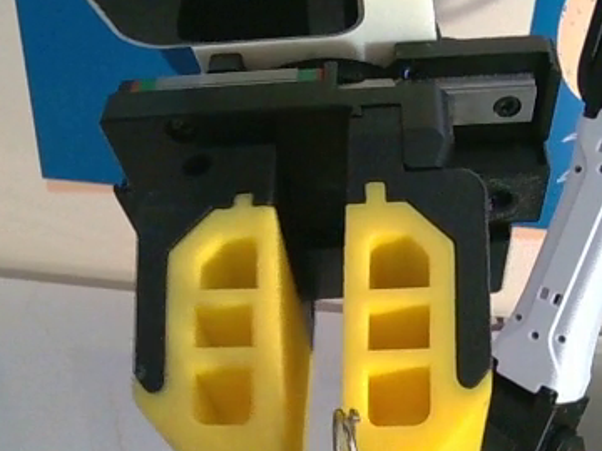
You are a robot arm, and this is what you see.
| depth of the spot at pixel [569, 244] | 17in |
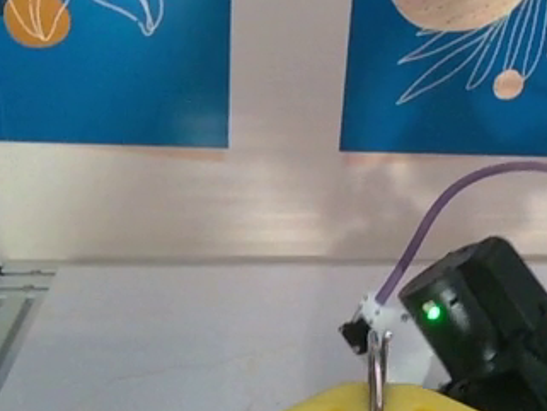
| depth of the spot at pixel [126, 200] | 31in |
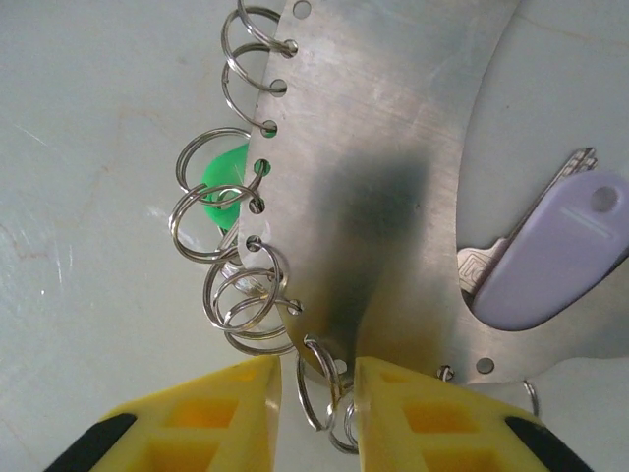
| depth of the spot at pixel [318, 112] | 4in |
